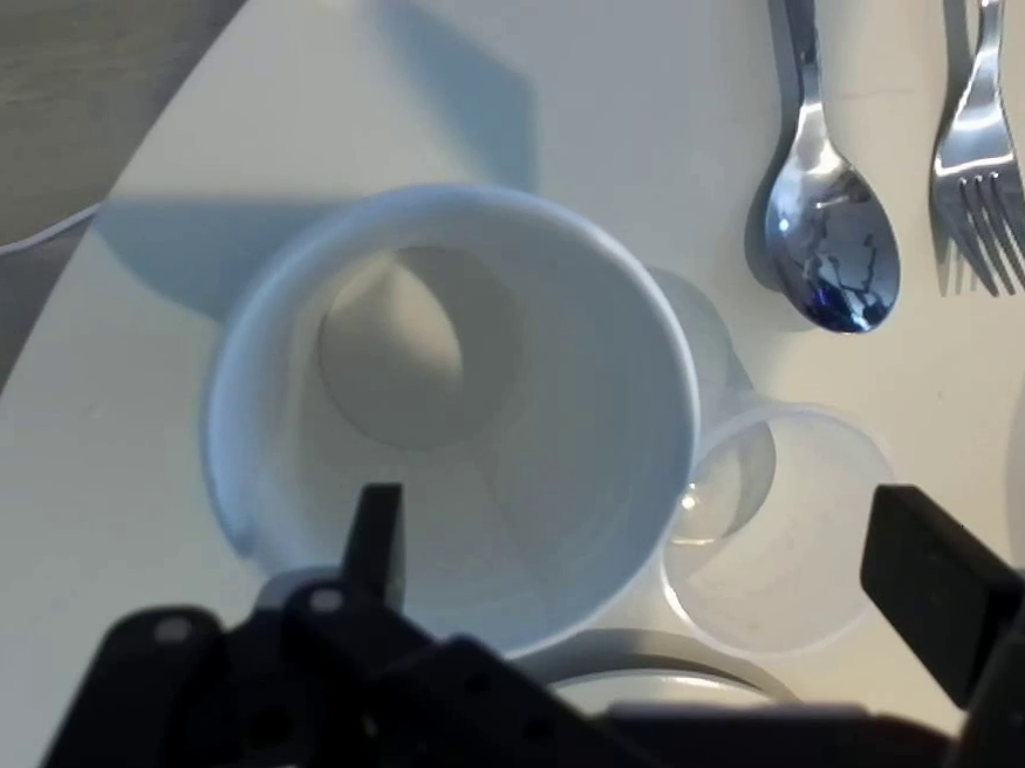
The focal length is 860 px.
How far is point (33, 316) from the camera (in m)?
1.014
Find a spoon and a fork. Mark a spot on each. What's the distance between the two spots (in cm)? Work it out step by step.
Spoon: pixel (833, 237), depth ≈ 25.3 cm
Fork: pixel (984, 160), depth ≈ 26.8 cm
Gap in the image plane ≈ 5.9 cm
Depth gap = 26.8 - 25.3 = 1.5 cm
Distance = √(gap in the image plane² + depth gap²) = √(5.9² + 1.5²) = 6.1 cm
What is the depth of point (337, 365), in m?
0.258
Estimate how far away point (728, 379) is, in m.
0.282
